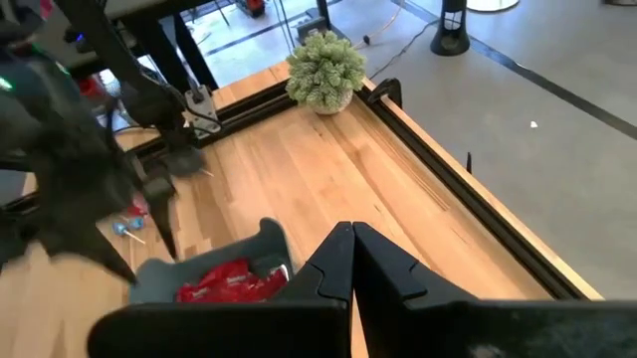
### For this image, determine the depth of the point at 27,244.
249 mm

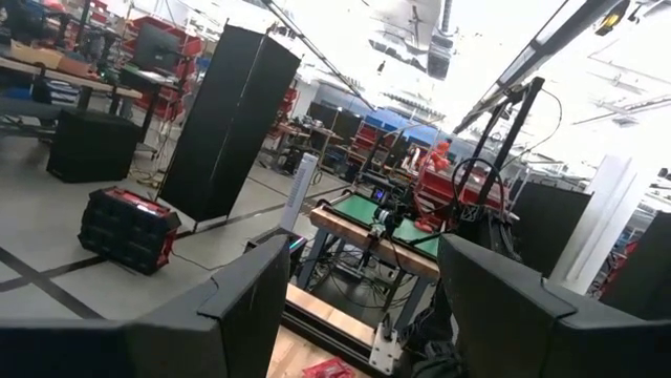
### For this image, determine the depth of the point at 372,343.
804 mm

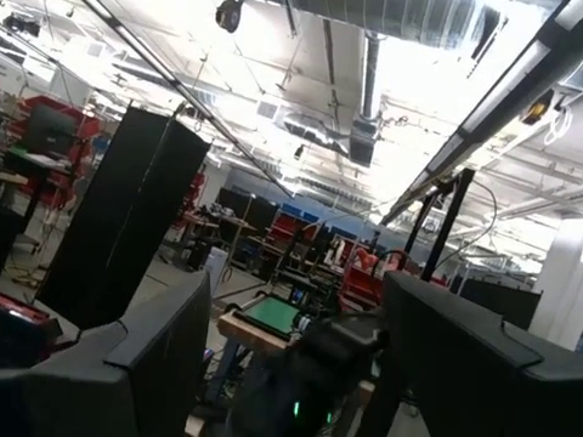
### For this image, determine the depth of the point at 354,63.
3900 mm

